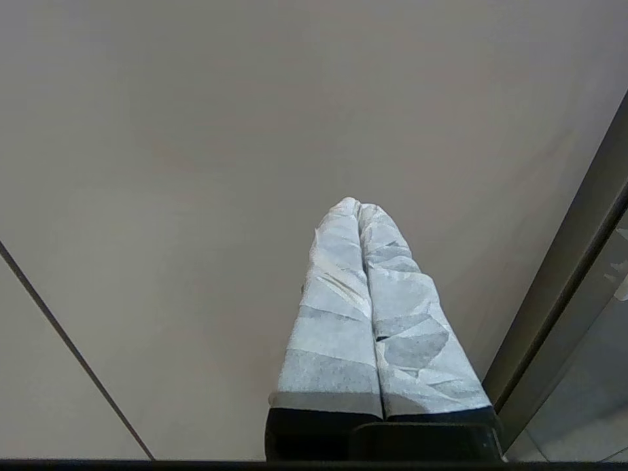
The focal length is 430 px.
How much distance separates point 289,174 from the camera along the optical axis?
308 mm

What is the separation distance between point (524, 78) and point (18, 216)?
0.362 meters

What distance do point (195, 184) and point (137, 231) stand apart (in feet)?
0.178

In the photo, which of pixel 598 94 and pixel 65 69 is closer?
pixel 65 69

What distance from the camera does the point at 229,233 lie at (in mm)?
325

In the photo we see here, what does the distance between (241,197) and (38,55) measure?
0.142 m

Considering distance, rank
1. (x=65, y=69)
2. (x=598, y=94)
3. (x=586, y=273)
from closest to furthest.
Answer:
(x=65, y=69) → (x=598, y=94) → (x=586, y=273)

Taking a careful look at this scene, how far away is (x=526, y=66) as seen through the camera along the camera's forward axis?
0.316 meters

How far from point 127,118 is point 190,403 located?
32.7cm

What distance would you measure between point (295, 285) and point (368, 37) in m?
0.219

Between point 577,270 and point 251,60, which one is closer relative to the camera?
point 251,60

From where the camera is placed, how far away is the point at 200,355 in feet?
1.338

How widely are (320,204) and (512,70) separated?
0.175 m

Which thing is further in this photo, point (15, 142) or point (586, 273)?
point (586, 273)

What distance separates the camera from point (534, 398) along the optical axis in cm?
69.0

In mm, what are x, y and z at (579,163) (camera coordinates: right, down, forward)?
(270, -74, 425)

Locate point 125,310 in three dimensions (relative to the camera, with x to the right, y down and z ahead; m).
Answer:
(-0.148, 0.059, 0.334)

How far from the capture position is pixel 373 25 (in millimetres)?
257

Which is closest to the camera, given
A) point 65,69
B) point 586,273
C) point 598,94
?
point 65,69

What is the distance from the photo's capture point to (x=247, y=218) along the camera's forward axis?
1.056 feet

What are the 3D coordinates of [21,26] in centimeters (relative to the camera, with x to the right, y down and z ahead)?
(-13.7, -9.8, 20.0)

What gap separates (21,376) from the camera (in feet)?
1.102

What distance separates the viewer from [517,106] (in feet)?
1.113
